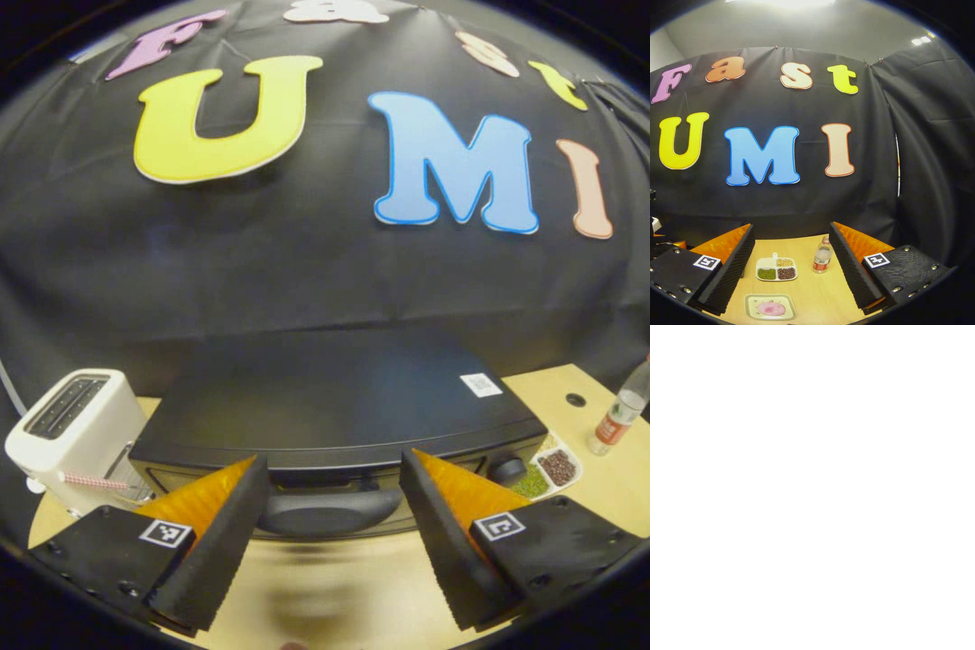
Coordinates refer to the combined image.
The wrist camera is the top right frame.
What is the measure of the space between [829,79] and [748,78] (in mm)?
431

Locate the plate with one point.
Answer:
(769,307)

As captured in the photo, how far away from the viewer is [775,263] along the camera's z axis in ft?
1.381

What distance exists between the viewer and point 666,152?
41.6cm

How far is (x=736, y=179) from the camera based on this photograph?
0.550m

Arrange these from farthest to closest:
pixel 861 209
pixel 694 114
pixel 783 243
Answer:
1. pixel 861 209
2. pixel 783 243
3. pixel 694 114

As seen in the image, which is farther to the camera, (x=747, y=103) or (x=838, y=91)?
(x=838, y=91)

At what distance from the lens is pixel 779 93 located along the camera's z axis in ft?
1.966

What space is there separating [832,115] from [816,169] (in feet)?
1.015

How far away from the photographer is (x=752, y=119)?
0.565 m

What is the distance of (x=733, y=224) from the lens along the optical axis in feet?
1.501

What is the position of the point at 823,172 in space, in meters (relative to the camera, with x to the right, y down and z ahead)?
(0.053, 0.056, 0.673)

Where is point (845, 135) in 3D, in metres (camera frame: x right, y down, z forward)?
(0.170, -0.150, 0.696)

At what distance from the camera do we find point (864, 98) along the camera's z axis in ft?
2.458

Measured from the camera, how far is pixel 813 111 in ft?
2.132

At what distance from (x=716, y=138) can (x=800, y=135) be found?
377mm

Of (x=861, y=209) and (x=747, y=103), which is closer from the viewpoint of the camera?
(x=747, y=103)

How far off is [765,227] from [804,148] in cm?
46.8
